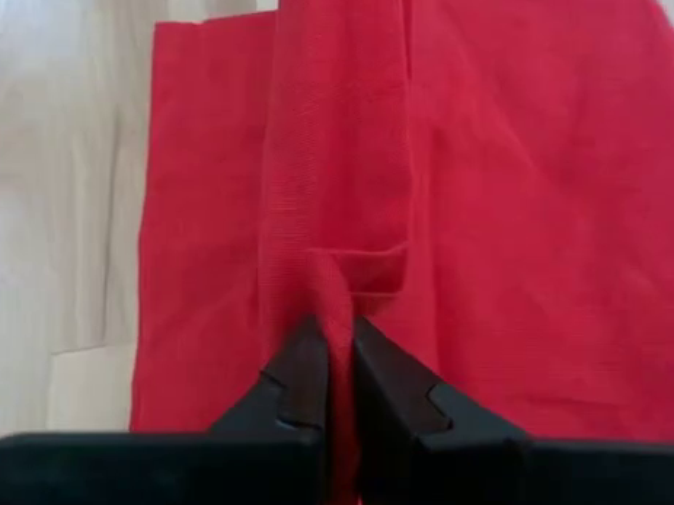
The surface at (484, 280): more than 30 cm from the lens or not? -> no
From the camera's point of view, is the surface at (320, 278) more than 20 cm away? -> no
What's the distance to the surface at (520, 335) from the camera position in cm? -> ~15.7 cm
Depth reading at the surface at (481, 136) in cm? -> ~18.5 cm
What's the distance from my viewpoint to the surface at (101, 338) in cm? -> ~17.1 cm
